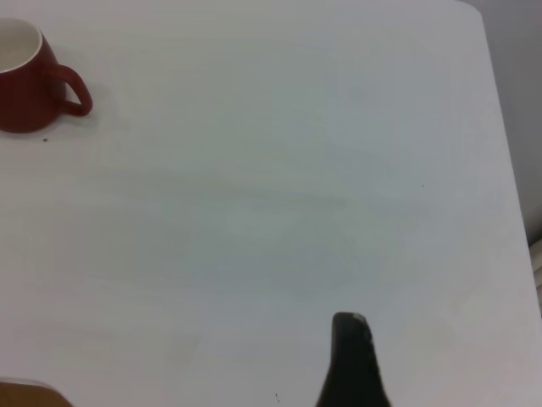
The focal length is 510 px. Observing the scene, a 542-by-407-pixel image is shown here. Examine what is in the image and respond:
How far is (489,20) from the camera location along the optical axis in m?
0.731

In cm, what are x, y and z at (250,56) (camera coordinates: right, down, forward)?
(-2.0, -18.8, 64.2)

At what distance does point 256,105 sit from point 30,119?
0.242 m

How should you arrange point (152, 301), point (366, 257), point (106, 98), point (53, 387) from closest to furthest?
point (53, 387) → point (152, 301) → point (366, 257) → point (106, 98)

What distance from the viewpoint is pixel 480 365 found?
48.0 cm

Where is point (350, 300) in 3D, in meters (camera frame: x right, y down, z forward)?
(0.081, 0.090, 0.499)

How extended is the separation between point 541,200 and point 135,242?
2.930 feet

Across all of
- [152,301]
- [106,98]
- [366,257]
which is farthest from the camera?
[106,98]

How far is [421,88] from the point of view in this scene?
0.644 meters

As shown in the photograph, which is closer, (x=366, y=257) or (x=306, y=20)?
(x=366, y=257)

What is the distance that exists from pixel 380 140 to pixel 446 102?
109 mm

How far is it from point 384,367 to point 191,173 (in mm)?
273

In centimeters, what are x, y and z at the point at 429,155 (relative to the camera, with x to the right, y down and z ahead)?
(18.8, -6.0, 59.5)

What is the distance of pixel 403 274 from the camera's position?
518mm

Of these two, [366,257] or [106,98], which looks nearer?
[366,257]

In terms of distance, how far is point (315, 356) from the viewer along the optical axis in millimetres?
469

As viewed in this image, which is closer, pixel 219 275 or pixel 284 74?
pixel 219 275

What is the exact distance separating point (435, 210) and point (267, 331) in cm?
22.9

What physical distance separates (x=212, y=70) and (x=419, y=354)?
1.287ft

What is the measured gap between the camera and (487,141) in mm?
614

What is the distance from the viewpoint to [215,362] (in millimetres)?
457

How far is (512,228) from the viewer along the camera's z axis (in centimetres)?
55.7

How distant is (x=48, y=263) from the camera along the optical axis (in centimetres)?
48.6
